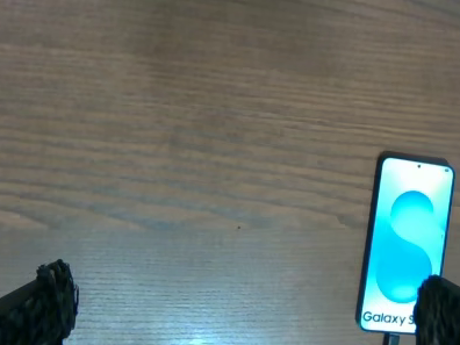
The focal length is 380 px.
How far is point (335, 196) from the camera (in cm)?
33.8
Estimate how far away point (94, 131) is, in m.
0.30
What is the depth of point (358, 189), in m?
0.34
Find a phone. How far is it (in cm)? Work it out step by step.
Pixel: (414, 178)
Endpoints: (393, 333), (417, 155)
Span in pixels = √((417 - 393)² + (333 - 155)²) = 180 px
Physical span ≈ 16.2 cm
Depth = focal length · physical span / span in pixels = 380 · 16.2 / 180 = 34.2 cm
